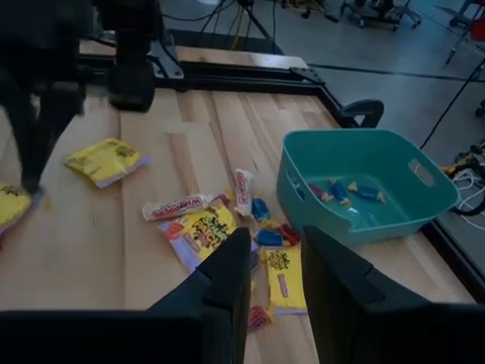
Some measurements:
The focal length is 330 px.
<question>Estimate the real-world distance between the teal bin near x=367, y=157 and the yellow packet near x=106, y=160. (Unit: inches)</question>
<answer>14.4 inches.</answer>
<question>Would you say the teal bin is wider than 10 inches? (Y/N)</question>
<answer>N.</answer>
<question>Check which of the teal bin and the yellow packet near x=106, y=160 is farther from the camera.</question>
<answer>The teal bin.</answer>
